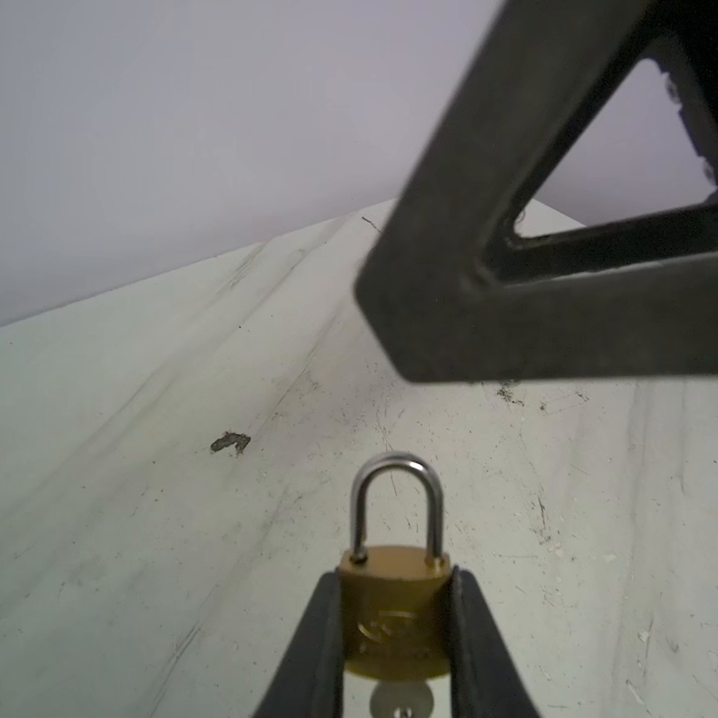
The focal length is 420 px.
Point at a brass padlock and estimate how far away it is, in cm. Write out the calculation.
Position in the image: (395, 579)
Edge pixels: (339, 566), (451, 566)
Span in pixels = 451 - 339 = 112 px
Physical span ≈ 2.4 cm
Depth = focal length * physical span / span in pixels = 420 * 2.4 / 112 = 9.0 cm
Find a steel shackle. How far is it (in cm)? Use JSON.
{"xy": [358, 556], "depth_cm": 9.2}
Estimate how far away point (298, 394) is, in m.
0.392
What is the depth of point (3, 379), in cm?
39.2
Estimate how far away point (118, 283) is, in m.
0.509
